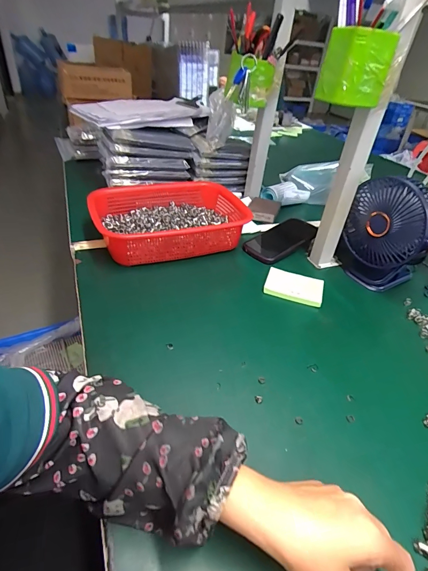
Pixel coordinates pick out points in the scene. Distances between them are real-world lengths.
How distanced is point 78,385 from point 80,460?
5.6cm

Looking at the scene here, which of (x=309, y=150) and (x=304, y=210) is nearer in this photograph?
(x=304, y=210)

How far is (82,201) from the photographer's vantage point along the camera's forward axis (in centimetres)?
123.8

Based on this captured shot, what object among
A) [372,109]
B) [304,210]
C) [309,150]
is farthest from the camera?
[309,150]

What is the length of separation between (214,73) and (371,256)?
199.9cm

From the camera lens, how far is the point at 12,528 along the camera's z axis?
376 millimetres

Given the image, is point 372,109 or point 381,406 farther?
point 372,109

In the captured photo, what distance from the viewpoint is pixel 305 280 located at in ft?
1.889

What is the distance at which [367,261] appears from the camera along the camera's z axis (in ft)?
1.943

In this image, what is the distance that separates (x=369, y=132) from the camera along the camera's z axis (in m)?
0.506

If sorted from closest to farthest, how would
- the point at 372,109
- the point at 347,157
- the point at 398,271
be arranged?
the point at 372,109, the point at 347,157, the point at 398,271

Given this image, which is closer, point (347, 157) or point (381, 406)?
point (381, 406)

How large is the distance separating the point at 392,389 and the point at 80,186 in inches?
44.50

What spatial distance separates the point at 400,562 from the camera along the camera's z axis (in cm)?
22.7

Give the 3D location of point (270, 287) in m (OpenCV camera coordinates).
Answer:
(0.096, 0.003, 0.563)

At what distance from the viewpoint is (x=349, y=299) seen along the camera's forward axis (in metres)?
0.585

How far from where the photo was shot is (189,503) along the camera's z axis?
22.4 cm

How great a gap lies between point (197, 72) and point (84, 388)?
1.936 meters

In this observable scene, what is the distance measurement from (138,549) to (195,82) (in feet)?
6.777

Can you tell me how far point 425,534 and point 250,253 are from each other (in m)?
0.480

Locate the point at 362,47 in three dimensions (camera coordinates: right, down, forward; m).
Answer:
(0.184, -0.293, 0.406)

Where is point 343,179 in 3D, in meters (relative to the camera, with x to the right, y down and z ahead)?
(0.216, -0.178, 0.551)

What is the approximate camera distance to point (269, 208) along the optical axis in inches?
31.40
